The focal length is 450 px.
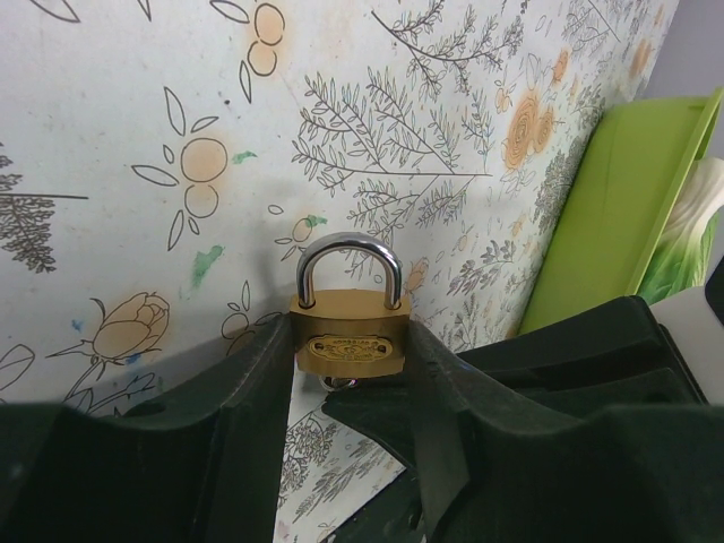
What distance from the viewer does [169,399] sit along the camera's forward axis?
7.2cm

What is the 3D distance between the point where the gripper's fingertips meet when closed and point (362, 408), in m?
0.034

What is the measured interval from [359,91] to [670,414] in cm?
12.8

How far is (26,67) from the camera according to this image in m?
0.074

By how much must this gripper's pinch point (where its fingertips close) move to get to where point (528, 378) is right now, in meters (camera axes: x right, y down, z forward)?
(0.069, 0.022, 0.021)

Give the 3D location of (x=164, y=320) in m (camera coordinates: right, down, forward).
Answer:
(-0.048, 0.012, 0.113)

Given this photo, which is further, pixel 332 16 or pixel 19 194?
pixel 332 16

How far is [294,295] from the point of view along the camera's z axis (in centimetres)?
14.2

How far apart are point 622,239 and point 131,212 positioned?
1.225ft

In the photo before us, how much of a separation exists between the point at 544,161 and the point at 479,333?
133mm

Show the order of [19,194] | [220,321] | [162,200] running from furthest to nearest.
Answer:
1. [220,321]
2. [162,200]
3. [19,194]

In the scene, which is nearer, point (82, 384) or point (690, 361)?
point (82, 384)

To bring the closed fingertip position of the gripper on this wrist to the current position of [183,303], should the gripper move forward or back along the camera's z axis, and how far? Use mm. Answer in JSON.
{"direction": "back", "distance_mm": 33}

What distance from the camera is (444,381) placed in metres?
0.092

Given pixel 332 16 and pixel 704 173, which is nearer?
pixel 332 16

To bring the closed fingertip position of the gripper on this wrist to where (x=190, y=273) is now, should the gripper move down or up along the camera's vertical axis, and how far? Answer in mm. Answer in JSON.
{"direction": "up", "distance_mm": 19}

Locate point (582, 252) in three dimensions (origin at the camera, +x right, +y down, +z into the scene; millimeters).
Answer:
(199, -20, 384)

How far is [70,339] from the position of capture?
96 millimetres

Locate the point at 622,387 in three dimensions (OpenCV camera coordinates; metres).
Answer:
(0.092, 0.038, 0.151)

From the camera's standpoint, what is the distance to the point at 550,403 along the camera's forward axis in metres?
0.157

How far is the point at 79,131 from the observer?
0.274ft

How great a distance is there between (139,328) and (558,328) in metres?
0.149

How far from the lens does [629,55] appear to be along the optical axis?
403 mm

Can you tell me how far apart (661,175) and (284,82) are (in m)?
0.340

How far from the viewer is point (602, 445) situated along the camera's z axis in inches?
1.31

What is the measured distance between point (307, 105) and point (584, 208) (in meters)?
0.339

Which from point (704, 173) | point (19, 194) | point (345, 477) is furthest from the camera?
point (704, 173)
